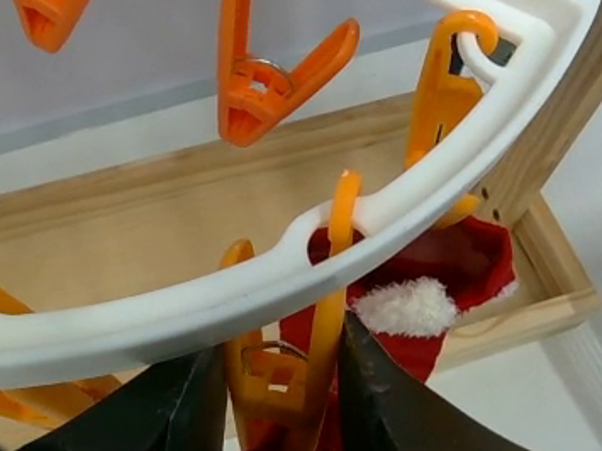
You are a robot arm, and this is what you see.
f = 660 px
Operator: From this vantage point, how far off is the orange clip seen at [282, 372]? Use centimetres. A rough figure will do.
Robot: I'd say 13 cm.
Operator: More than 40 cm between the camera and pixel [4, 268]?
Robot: Yes.
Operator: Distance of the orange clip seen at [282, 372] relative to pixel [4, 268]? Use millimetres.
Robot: Estimated: 490 mm.
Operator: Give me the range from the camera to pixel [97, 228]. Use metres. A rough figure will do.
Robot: About 0.58 m.
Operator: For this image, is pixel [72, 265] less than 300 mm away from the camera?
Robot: No.
